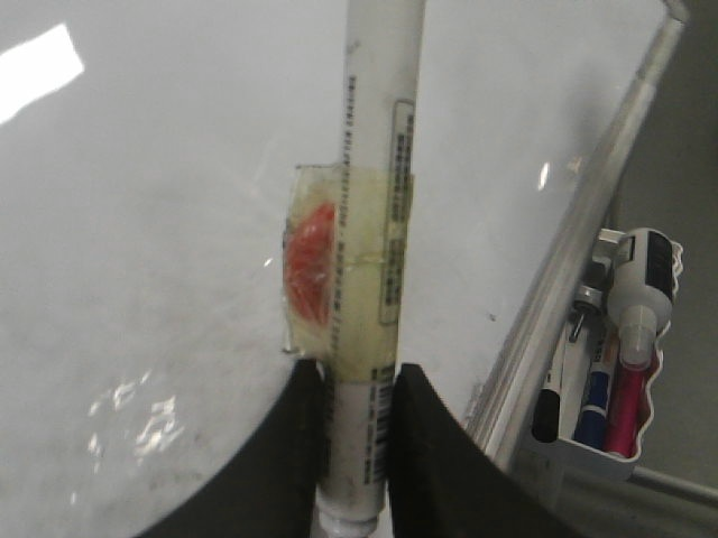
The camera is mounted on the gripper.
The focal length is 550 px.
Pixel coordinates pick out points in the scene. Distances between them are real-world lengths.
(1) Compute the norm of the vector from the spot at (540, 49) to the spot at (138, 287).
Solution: Around 272 millimetres, point to point.
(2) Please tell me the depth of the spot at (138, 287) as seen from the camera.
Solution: I'd say 161 millimetres.
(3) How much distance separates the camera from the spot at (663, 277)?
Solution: Approximately 398 millimetres.
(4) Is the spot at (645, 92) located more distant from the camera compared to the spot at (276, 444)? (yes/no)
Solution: yes
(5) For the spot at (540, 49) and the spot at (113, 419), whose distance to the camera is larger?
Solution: I'd go with the spot at (540, 49).
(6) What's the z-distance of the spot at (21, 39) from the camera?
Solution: Close to 167 millimetres.
